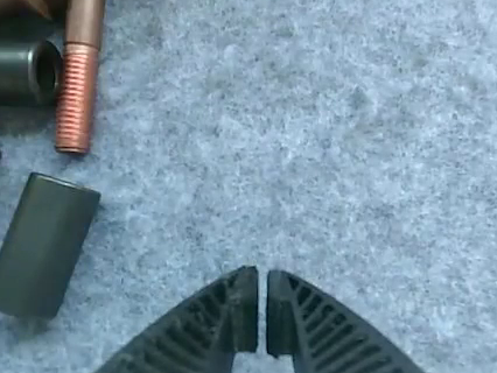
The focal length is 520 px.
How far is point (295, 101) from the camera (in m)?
0.152
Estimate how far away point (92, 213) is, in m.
0.147
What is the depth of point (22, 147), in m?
0.152
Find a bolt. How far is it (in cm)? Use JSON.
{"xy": [83, 22], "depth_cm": 14.5}
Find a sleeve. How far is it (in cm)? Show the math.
Location: (43, 244)
Endpoints: (15, 316), (65, 182)
Size in the image = sqrt((65 - 15)**2 + (316 - 182)**2) = 143 px
Physical size ~ 3.6 cm
Depth = focal length * physical size / size in the image = 520 * 3.6 / 143 = 13.1 cm
